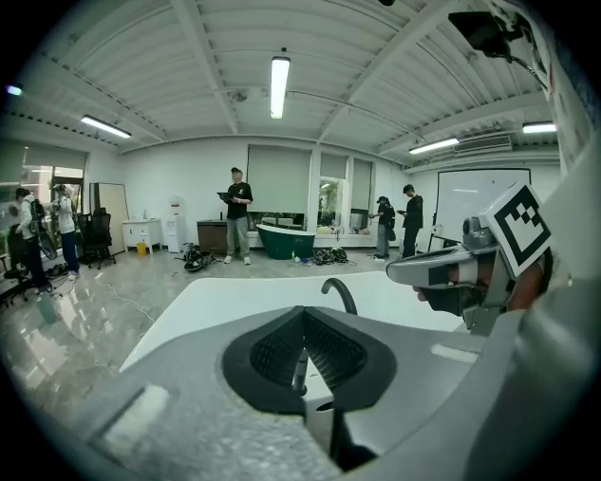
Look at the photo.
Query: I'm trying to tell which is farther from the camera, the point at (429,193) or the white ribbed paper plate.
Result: There isn't a white ribbed paper plate in this view.
